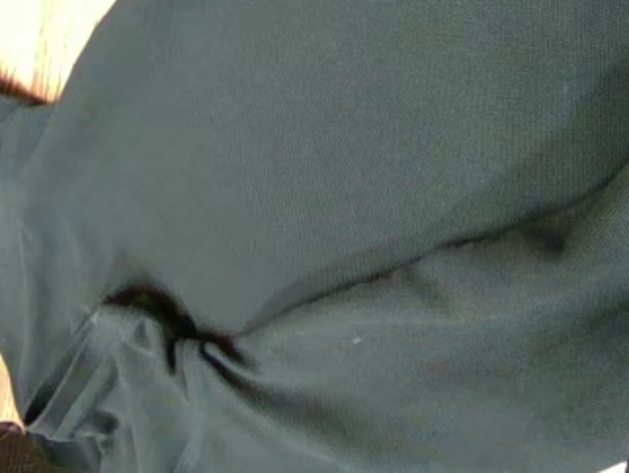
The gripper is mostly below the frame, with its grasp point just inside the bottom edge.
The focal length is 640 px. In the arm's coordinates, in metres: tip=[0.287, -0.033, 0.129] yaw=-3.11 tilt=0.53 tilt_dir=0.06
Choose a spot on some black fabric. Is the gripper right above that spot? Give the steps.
Black fabric: pixel (485, 163)
Going straight down, the gripper lands at: (550, 176)
Gap right in the image ≈ -0.021 m
Gap up in the image ≈ 0.000 m
Image right, in the arm's axes = (cos(yaw), sin(yaw)) = (cos(-3.11), sin(-3.11)) = (-1.000, -0.032)
Image up, in the arm's axes = (-sin(yaw), cos(yaw)) = (0.032, -1.000)
Move = gap right · image right + gap up · image up = -0.021 · (-1.000, -0.032) + 0.000 · (0.032, -1.000) = (0.021, 0.001) m
Goal = tip + move = (0.287, -0.033) + (0.021, 0.001) = (0.308, -0.032) m
Distance to move = √(0.021² + 0.001²) = 0.021 m
Lined up (within 0.02 m)? 0.021 ≥ 0.02, so no
